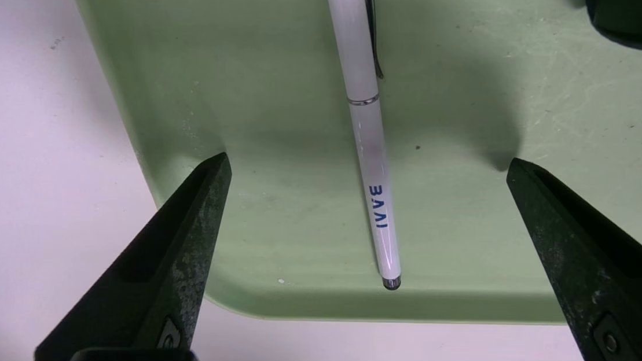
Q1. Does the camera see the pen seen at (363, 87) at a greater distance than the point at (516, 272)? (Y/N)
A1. N

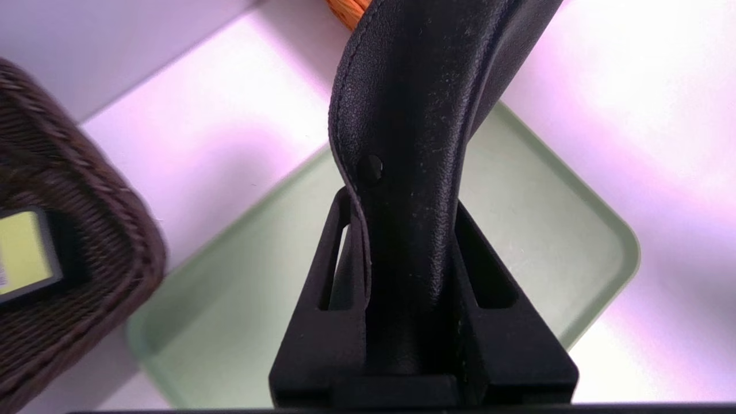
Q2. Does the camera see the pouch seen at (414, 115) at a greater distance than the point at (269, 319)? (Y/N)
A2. N

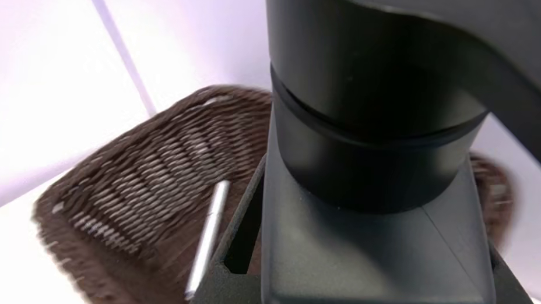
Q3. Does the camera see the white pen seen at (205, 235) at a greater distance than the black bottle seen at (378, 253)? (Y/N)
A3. Y

